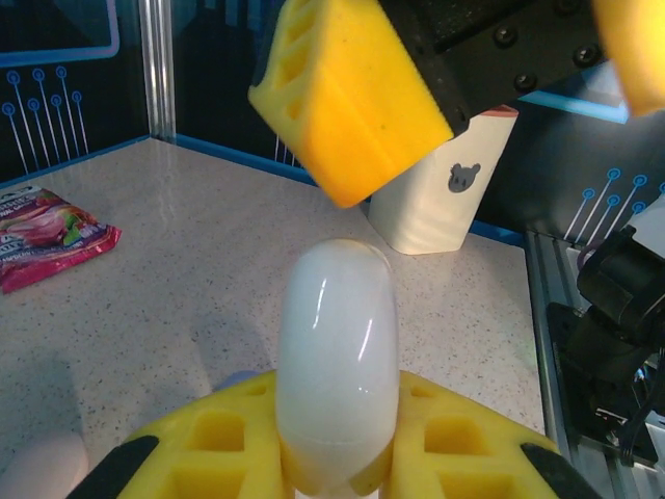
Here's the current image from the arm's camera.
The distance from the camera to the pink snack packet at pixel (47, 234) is 42.9cm.
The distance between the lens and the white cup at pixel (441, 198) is 51.8cm.
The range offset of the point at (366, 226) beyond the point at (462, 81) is 48.8cm.
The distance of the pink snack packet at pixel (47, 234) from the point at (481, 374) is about 47.3cm.
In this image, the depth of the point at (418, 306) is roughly 46.8cm.
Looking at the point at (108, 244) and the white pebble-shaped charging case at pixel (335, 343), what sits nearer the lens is the white pebble-shaped charging case at pixel (335, 343).
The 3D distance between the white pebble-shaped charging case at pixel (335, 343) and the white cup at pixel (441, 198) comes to 48.4cm.
